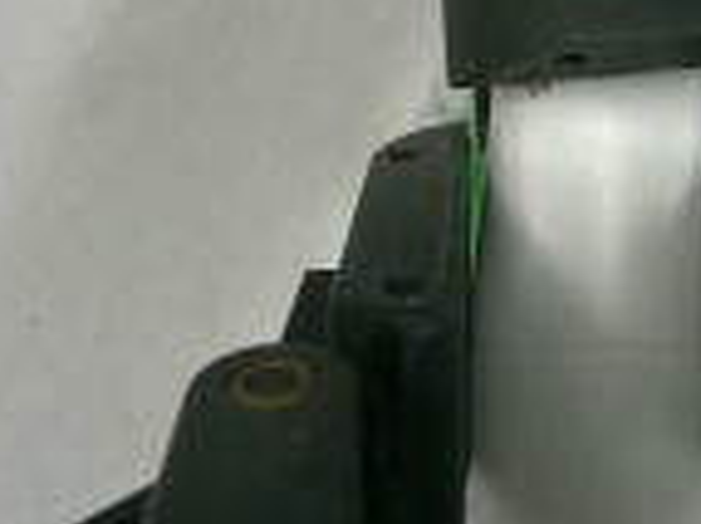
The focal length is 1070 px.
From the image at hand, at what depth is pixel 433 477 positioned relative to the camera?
7.2 centimetres

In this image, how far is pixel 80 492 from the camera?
16.4cm

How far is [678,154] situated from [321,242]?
0.298 ft

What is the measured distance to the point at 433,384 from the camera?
2.72 inches

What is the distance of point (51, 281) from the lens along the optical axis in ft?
0.538

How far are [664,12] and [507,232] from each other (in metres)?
0.022

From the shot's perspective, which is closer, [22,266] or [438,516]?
[438,516]

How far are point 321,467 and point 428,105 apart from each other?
0.114 m

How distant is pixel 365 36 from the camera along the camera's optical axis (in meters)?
0.167

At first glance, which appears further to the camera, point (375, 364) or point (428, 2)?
point (428, 2)

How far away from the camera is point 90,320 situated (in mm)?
164

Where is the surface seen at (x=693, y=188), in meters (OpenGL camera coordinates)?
(0.027, 0.006, -0.081)

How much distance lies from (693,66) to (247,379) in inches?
1.53

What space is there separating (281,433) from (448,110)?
11.1cm

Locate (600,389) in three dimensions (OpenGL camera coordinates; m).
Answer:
(0.019, -0.010, -0.081)

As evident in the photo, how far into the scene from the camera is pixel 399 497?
0.239ft

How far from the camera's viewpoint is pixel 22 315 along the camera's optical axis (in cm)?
16.4

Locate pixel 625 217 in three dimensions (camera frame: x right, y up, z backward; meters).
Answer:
(0.021, 0.003, -0.080)

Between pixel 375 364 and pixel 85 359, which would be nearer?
pixel 375 364

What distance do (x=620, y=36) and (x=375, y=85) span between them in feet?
0.323

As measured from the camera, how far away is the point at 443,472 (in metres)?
0.072
